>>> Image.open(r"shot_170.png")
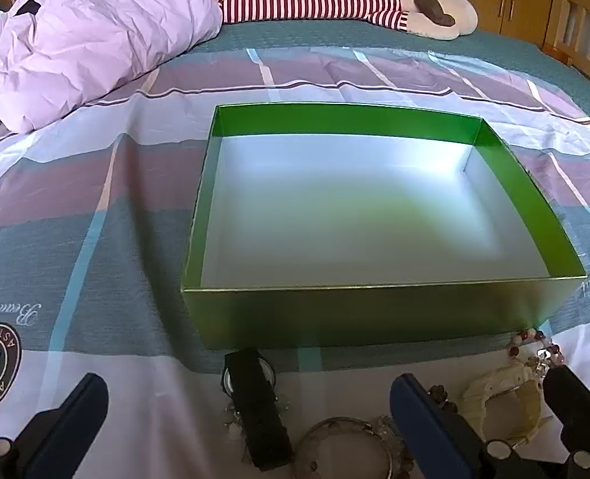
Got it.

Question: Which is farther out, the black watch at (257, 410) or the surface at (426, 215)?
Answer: The surface at (426, 215).

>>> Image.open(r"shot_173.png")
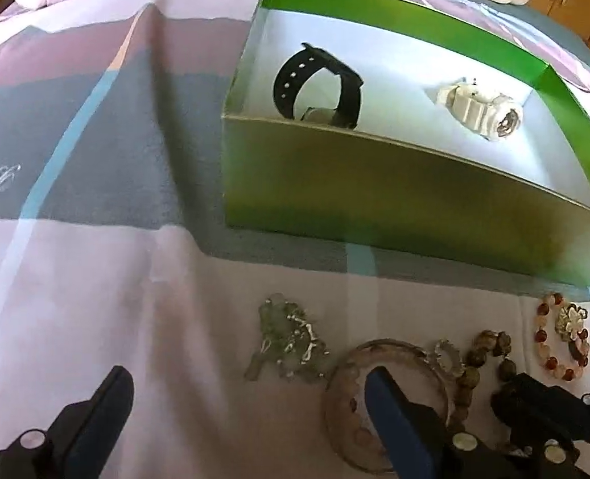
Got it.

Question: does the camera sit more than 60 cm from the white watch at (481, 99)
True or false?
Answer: False.

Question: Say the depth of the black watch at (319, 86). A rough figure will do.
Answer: 25 cm.

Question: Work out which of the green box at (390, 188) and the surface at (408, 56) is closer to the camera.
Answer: The green box at (390, 188).

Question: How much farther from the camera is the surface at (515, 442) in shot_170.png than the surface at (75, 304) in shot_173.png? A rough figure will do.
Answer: 3 cm.

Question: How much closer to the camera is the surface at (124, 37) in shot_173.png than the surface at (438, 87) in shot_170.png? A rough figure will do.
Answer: 27 cm.

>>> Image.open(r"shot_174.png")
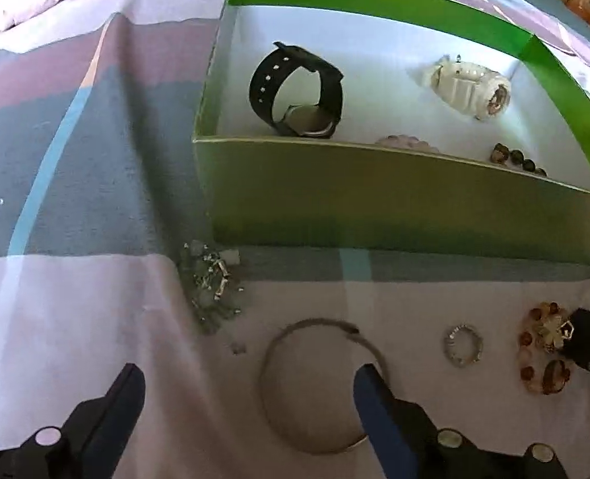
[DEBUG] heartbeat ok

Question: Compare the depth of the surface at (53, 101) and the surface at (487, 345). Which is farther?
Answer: The surface at (53, 101).

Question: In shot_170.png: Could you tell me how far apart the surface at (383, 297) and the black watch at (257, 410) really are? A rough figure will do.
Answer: 9 cm.

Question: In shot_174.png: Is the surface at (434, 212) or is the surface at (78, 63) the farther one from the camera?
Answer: The surface at (78, 63).

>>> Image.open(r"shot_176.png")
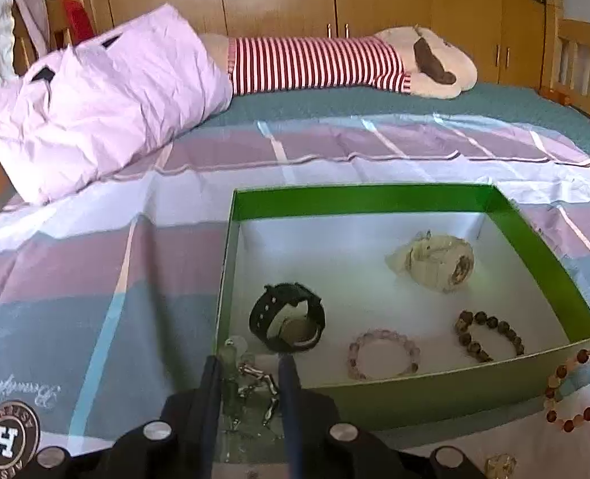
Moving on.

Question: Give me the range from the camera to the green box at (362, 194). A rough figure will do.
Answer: 33 cm.

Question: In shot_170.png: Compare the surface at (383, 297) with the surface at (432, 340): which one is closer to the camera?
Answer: The surface at (383, 297).

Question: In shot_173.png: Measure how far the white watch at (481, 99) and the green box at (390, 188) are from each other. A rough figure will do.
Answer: 18 cm.

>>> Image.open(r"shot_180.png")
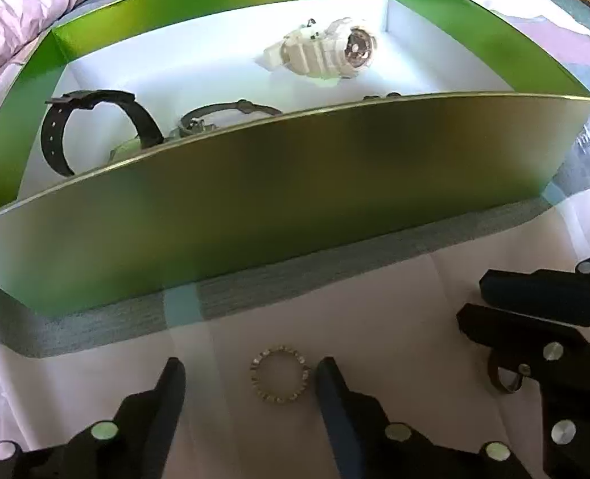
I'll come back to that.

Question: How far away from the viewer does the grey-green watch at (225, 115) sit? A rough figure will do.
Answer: 20 cm.

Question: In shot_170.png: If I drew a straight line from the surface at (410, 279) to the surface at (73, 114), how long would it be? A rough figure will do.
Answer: 53 cm.

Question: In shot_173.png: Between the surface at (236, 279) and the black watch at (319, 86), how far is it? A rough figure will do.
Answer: 17 cm.

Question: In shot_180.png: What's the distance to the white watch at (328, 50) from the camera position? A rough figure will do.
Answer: 20 cm.

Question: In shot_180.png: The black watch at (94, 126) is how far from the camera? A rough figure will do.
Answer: 21 cm.

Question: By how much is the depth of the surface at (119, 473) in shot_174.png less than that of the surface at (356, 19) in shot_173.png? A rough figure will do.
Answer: 14 cm.

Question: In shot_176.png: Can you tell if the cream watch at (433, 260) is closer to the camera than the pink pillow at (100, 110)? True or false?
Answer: True.

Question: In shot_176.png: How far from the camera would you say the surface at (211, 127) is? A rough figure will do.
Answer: 69 cm.

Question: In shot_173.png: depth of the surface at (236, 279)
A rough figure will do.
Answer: 16 cm.

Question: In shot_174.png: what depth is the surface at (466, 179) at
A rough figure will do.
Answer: 13 cm.

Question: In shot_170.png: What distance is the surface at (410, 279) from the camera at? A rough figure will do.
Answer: 27 cm.

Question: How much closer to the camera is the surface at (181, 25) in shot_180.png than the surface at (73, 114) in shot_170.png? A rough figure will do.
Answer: 23 cm.

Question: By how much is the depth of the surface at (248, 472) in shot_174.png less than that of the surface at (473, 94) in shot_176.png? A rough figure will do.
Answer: 87 cm.

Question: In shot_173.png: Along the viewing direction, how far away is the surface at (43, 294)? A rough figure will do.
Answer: 14 cm.

